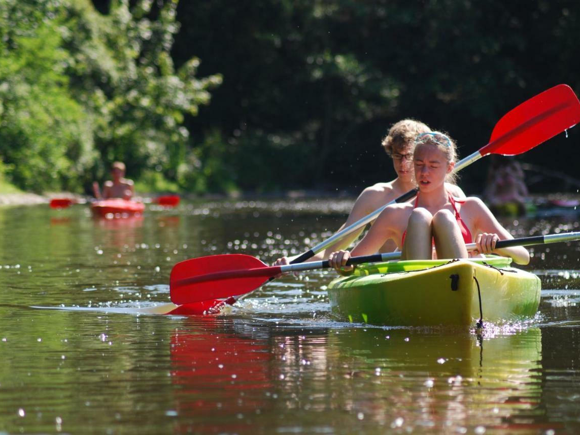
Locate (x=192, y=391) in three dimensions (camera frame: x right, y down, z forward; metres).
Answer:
(-0.39, 0.69, 8.52)

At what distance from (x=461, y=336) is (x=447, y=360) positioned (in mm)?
1472

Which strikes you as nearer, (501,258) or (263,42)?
(501,258)

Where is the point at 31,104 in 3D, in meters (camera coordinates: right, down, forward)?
(-6.02, -2.64, 50.10)

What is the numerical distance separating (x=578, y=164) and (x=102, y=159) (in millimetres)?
14998

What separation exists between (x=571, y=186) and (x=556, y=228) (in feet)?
114

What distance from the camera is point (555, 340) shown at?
11249 millimetres

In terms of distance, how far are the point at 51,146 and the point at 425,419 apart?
144 ft

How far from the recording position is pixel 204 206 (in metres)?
50.8

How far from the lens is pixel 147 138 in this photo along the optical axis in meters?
64.3

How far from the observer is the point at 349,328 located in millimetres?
12258

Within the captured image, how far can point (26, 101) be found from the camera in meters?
49.8

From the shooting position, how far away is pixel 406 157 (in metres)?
13.7

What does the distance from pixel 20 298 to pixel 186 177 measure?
52.9 metres

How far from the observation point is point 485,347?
10632 millimetres

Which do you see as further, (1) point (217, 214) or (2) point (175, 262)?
(1) point (217, 214)

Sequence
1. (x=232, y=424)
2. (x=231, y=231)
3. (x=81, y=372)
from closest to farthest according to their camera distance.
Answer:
1. (x=232, y=424)
2. (x=81, y=372)
3. (x=231, y=231)

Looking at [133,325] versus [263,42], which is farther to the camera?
[263,42]

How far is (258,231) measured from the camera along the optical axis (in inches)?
1250

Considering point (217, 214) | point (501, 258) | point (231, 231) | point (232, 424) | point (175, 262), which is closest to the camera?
point (232, 424)

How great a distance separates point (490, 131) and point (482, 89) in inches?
122

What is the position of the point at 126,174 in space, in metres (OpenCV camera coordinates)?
(-4.78, -1.26, 62.60)

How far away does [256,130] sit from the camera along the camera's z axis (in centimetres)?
7744
